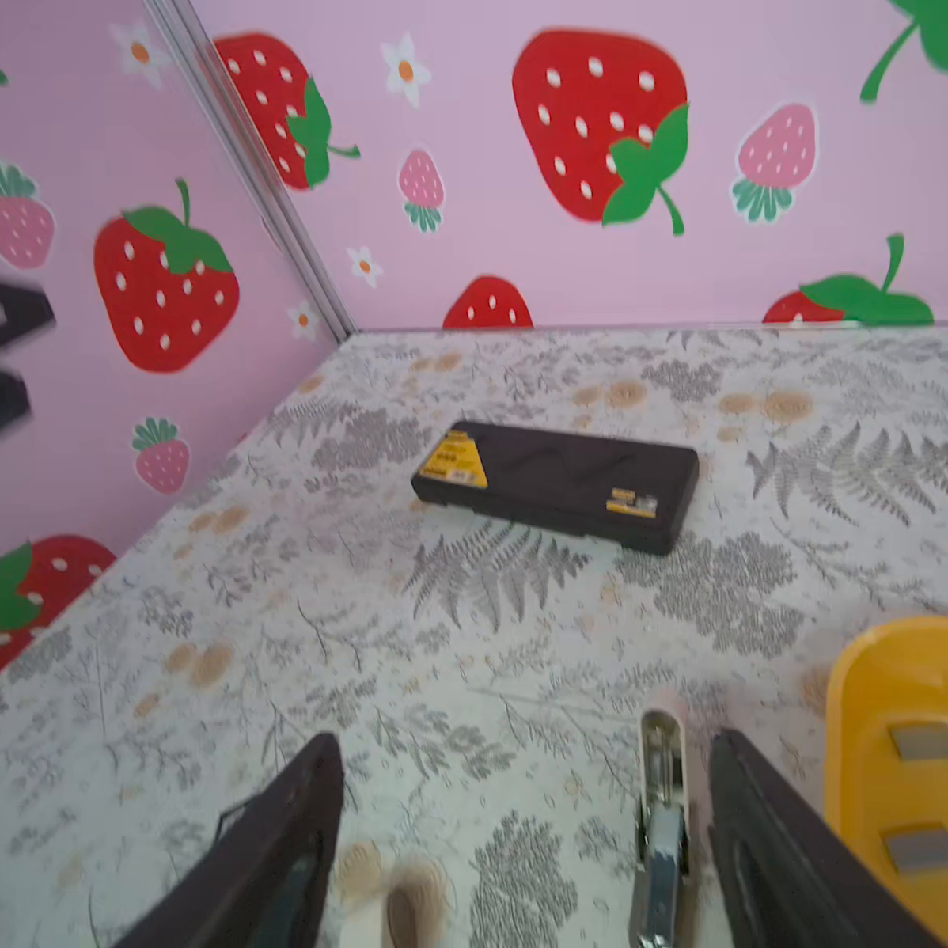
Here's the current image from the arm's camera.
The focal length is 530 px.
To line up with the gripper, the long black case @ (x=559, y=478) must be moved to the left in this image.
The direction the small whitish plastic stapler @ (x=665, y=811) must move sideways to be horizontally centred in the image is left.
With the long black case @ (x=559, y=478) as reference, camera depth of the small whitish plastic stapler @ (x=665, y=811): closer.
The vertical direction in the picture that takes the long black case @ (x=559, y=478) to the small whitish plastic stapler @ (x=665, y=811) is down.
